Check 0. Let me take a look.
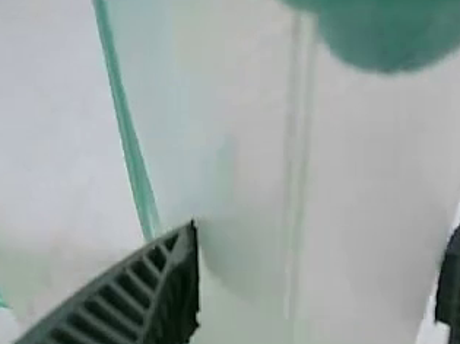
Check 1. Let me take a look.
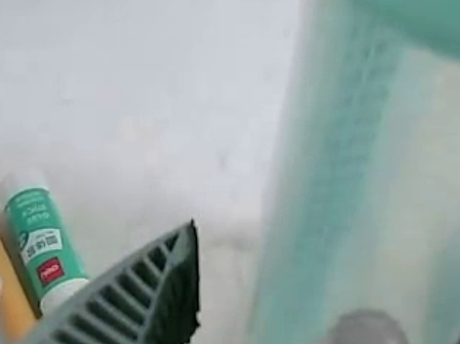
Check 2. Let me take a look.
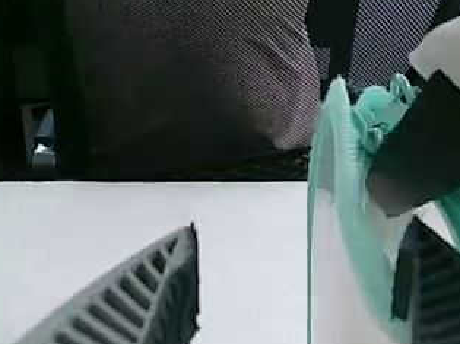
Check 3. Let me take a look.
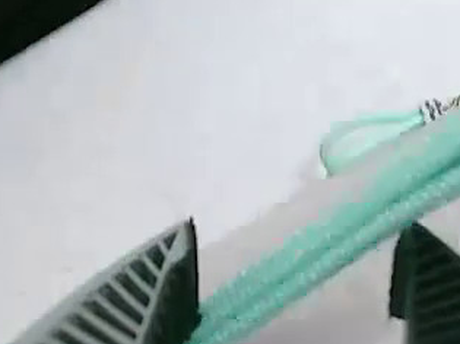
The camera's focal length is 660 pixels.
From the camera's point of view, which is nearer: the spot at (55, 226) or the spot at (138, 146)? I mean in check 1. That would be the spot at (55, 226).
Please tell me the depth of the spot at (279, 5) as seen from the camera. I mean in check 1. Depth: 15.1 inches.
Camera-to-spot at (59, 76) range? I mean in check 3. It's roughly 15.9 inches from the lens.
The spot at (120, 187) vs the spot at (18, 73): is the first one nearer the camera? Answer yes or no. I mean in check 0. Yes.
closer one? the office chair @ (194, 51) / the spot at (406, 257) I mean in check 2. The spot at (406, 257) is closer to the camera.
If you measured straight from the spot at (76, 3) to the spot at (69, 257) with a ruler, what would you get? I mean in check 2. Around 15.1 inches, point to point.
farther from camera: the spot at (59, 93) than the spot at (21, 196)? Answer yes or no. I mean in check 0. Yes.
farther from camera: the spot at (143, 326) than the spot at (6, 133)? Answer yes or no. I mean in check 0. No.
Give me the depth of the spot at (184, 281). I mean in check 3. That's 4.7 inches.
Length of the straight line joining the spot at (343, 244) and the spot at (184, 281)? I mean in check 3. approx 1.1 inches
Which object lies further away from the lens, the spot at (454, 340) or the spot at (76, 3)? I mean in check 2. The farther one is the spot at (76, 3).
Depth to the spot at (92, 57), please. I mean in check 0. I'd estimate 15.4 inches.
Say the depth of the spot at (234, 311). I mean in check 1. Close to 10.1 inches.
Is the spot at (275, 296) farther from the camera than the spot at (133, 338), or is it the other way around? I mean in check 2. The spot at (275, 296), I'd say.
